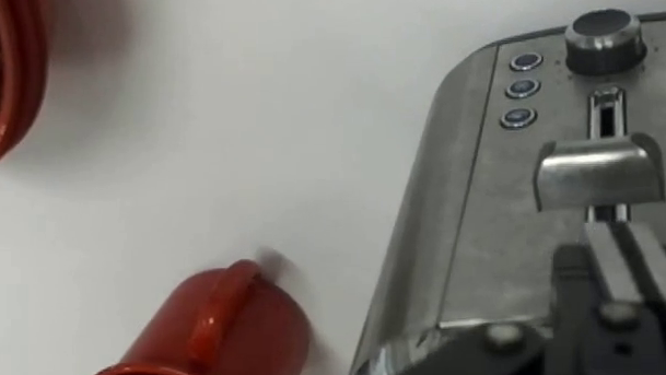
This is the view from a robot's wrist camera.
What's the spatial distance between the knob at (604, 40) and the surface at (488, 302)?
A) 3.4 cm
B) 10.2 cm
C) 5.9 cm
B
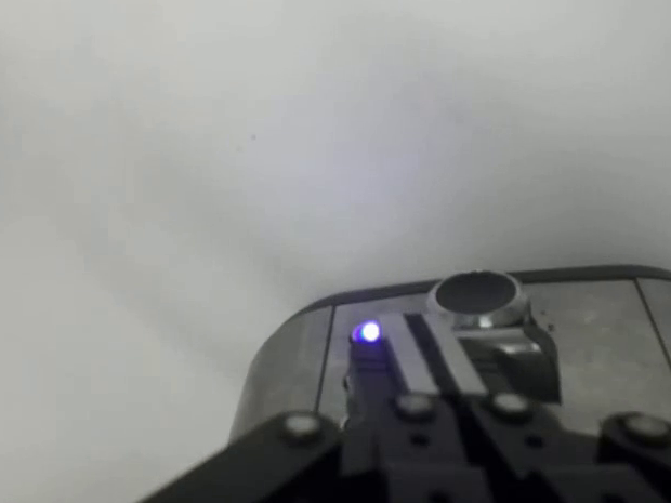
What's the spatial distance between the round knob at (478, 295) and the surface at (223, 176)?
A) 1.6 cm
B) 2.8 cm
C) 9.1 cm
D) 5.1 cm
C
